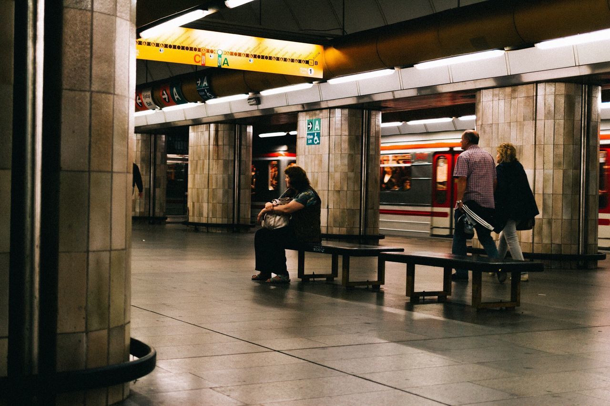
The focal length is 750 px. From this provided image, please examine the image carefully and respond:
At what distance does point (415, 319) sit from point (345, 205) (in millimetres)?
10310

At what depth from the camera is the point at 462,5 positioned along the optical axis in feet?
42.5

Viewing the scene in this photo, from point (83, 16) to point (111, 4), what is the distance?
16 centimetres

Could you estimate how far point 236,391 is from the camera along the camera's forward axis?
4066mm

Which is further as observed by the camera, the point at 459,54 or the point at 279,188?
the point at 279,188

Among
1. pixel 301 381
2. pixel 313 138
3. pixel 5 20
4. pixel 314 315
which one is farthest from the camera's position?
pixel 313 138

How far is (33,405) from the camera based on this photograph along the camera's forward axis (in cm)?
341

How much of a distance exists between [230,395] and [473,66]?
383 inches

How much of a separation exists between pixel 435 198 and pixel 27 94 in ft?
56.5

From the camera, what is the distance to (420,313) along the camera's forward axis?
22.7 ft

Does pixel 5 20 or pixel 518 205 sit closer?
pixel 5 20

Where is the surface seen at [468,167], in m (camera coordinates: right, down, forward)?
(2.00, -0.44, 9.20)

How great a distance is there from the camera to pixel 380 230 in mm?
21484

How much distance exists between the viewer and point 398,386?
13.9 feet

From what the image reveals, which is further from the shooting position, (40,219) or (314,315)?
(314,315)

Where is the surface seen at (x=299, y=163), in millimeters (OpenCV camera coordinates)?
(-118, -924, 17719)

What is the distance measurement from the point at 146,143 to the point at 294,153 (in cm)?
535

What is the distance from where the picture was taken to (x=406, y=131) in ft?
69.1

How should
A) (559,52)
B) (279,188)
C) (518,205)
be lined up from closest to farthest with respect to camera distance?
(518,205)
(559,52)
(279,188)

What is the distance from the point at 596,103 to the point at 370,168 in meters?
5.98

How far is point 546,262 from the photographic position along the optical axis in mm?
11992

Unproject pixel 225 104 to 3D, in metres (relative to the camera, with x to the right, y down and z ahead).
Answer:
(-2.11, -2.60, 19.89)

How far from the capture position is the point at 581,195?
12023 mm
